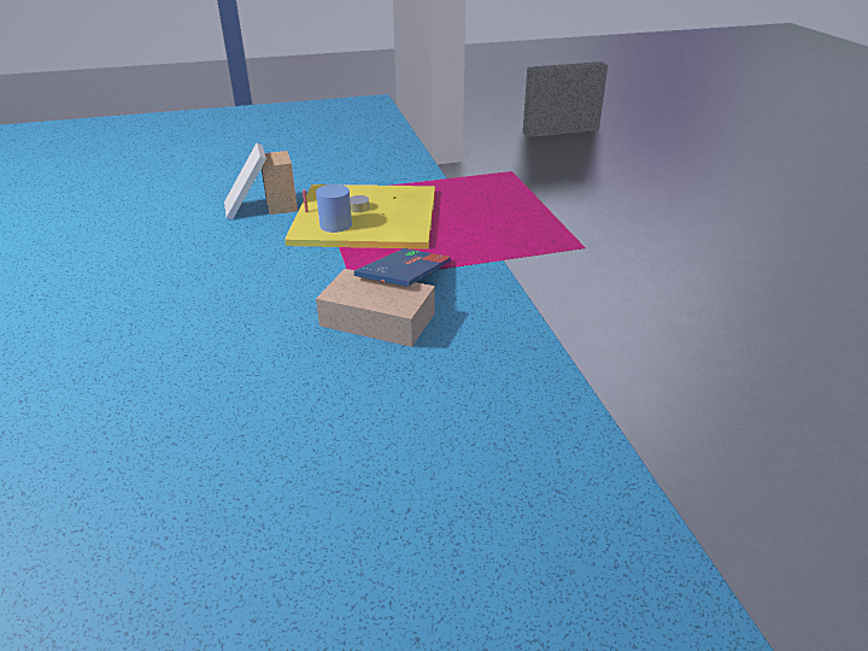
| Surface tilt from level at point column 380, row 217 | 0 deg |
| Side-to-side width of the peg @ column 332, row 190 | 4.6 centimetres |
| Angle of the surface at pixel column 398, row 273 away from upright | 74 deg |
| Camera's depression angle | 35 deg |
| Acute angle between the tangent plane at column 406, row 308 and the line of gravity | 90 deg |
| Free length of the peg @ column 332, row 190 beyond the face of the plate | 5.3 centimetres |
